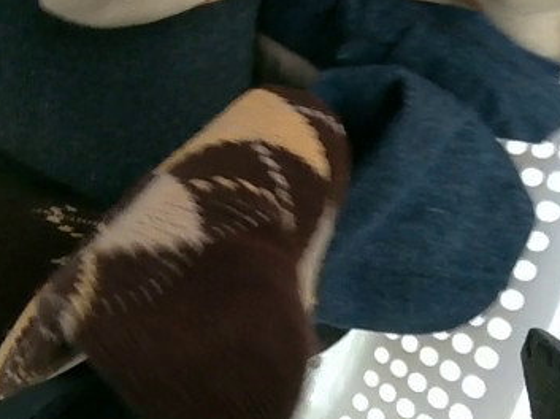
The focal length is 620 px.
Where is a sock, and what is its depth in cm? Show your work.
Location: (186, 300)
Opposite edges: (100, 228), (312, 332)
Size in pixels = sqrt((312 - 100)^2 + (332 - 228)^2) = 236 px
Real size: about 4.4 cm
Depth = focal length * real size / size in pixels = 620 * 4.4 / 236 = 11.6 cm
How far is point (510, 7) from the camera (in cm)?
16.1
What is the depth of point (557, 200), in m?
0.225
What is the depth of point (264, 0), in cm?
18.1
